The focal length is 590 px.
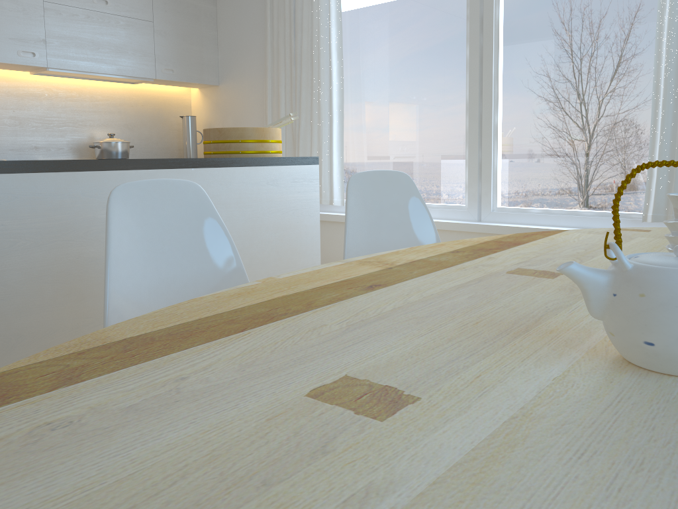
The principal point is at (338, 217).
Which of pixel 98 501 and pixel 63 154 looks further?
pixel 63 154

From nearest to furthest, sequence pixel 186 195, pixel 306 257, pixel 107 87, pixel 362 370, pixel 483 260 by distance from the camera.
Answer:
pixel 362 370 < pixel 483 260 < pixel 186 195 < pixel 306 257 < pixel 107 87

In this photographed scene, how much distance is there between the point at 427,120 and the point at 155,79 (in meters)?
2.11

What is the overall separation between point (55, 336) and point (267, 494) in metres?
1.78

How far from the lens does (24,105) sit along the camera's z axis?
4066 mm

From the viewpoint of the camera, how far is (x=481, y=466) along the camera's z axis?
1.36 feet

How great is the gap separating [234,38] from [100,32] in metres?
1.05

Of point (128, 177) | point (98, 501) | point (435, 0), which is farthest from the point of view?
point (435, 0)

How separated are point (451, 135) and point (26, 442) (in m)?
3.39

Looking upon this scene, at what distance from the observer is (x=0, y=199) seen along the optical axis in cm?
177

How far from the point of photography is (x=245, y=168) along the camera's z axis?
251 centimetres

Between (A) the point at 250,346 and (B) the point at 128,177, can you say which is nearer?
(A) the point at 250,346

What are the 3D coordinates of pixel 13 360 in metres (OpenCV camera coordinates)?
(-1.01, 0.44, 1.83)

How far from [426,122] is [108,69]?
2248 millimetres

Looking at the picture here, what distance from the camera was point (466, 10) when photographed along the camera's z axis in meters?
3.51

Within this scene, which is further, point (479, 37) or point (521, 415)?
point (479, 37)

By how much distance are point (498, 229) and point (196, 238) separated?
7.48 ft

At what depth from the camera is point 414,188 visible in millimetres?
2022

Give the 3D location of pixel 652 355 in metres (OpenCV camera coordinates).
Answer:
(0.31, 0.13, 0.57)

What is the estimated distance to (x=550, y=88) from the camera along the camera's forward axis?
3.23 meters

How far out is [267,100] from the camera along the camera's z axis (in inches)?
174

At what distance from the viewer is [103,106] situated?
451 cm

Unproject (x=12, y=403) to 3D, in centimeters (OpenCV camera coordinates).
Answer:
(-30, 17, 53)
